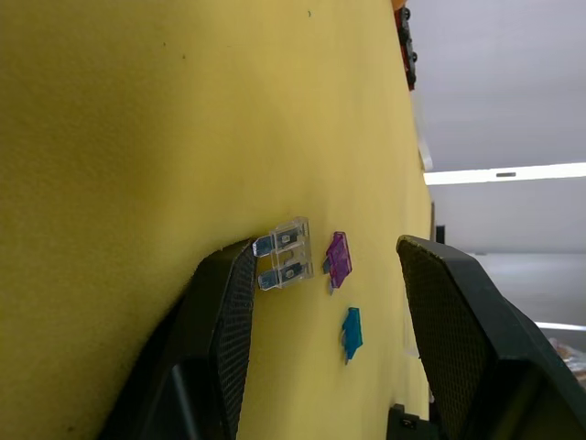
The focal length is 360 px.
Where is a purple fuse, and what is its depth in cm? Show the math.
Position in the image: (337, 258)
Opposite edges: (334, 232), (339, 287)
Apparent span = √((339 - 334)² + (287 - 232)²) = 55 px
True span ≈ 2.3 cm
Distance from the camera = focal length × true span / apparent span = 360 × 2.3 / 55 = 15.1 cm
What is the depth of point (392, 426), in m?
0.259
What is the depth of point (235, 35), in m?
0.090
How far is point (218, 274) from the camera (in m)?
0.069
